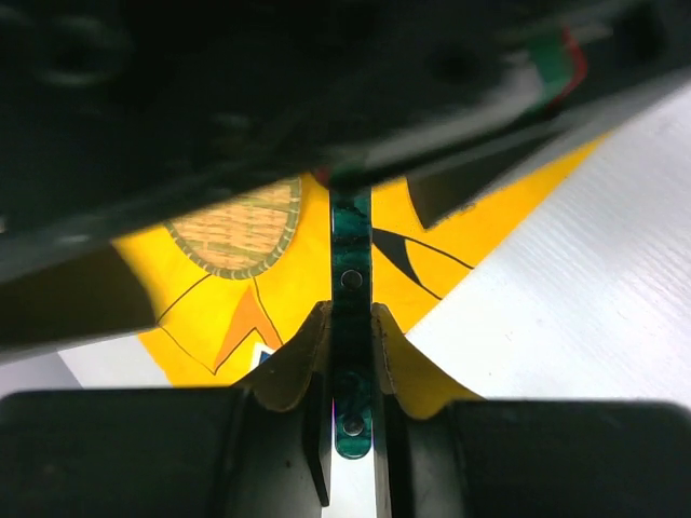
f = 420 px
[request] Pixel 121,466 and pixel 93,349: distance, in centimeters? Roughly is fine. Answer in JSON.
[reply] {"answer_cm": 68}
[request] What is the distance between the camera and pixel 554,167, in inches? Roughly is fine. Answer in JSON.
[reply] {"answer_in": 9}
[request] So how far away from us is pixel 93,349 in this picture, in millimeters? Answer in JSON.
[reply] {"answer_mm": 597}
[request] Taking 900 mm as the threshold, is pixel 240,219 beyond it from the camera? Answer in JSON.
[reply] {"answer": false}
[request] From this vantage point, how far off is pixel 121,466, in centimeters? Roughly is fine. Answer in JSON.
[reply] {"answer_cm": 3}
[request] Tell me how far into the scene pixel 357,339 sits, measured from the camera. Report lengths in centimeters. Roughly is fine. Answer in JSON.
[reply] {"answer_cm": 12}
